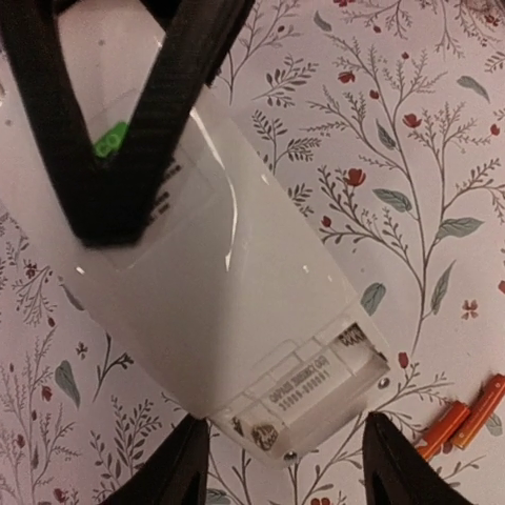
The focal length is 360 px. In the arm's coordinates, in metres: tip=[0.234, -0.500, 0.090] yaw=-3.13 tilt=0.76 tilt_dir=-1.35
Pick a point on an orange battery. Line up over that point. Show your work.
Orange battery: at (497, 388)
Going straight down, the gripper lands at: (287, 432)
Gap right in the picture ≈ 0.093 m
Gap up in the picture ≈ 0.000 m
Picture right, in the arm's axes = (cos(yaw), sin(yaw)) = (cos(-3.13), sin(-3.13)) = (-1.000, -0.012)
Picture up, in the arm's axes = (-sin(yaw), cos(yaw)) = (0.012, -1.000)
Move = gap right × picture right + gap up × picture up = 0.093 × (-1.000, -0.012) + 0.000 × (0.012, -1.000) = (-0.093, -0.001) m
Goal = tip + move = (0.234, -0.500) + (-0.093, -0.001) = (0.141, -0.501) m
Distance to move = √((-0.093)² + (-0.001)²) = 0.093 m
Lined up to begin with (within 0.02 m)? 0.093 ≥ 0.02, so no
